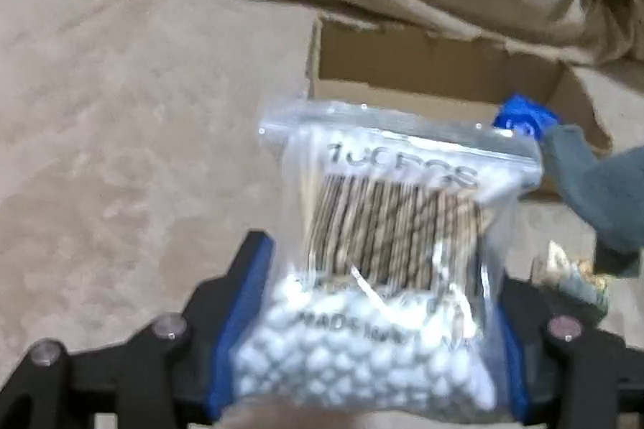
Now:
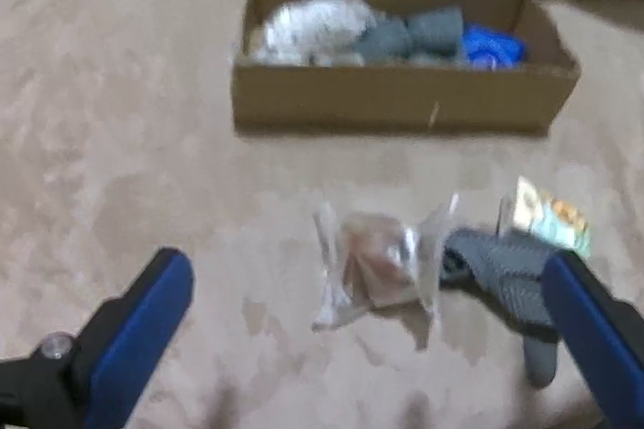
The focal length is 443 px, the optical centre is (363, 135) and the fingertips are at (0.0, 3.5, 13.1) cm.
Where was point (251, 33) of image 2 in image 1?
[318, 88]
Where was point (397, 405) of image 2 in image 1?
out of view
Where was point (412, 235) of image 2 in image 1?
[458, 287]
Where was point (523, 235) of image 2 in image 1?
[553, 291]
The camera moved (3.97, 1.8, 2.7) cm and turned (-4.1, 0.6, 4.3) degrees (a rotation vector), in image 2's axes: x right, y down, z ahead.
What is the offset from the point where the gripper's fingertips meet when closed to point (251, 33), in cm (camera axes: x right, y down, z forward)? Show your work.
In image 1: (318, 88)
Lens distortion: too large to triangulate
Depth by eye ≈ 31.2 cm
Right of the camera ≈ -8.2 cm
Down from the camera ≈ -7.5 cm
From the fingertips = (right, down, depth) - fingertips = (-8.2, -7.5, 31.2) - (0.0, 3.5, 13.1) = (-8.2, -11.0, 18.1) cm
Would closing now pinch that exact spot? no
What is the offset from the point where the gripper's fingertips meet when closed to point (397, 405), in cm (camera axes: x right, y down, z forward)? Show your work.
In image 1: out of view, so can't triangulate
Depth by eye ≈ 21.6 cm
Right of the camera ≈ 1.9 cm
Down from the camera ≈ 15.3 cm
From the fingertips = (right, down, depth) - fingertips = (1.9, 15.3, 21.6) - (0.0, 3.5, 13.1) = (1.9, 11.8, 8.5) cm
Would closing now pinch that exact spot? no
